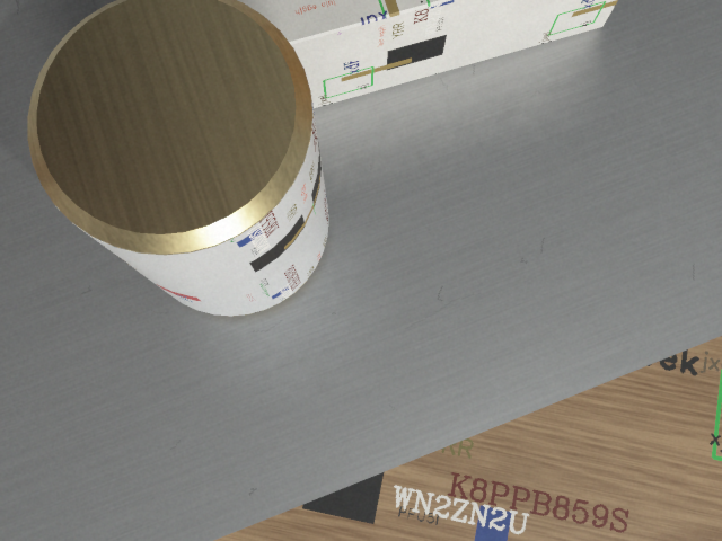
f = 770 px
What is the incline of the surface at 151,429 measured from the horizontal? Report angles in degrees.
Approximately 0 degrees
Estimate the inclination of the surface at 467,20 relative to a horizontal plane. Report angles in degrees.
Approximately 90 degrees
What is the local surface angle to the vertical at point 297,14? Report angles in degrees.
Approximately 90 degrees
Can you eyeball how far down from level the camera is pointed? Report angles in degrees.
Approximately 78 degrees
